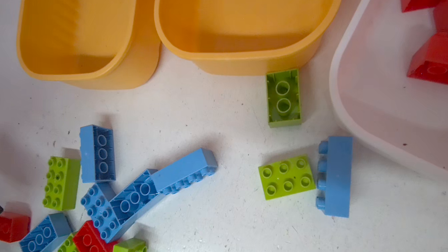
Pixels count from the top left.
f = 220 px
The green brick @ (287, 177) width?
Roughly 0.031 metres.
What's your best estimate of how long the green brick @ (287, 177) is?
Roughly 0.047 metres.
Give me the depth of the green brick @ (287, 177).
Roughly 0.213 metres.
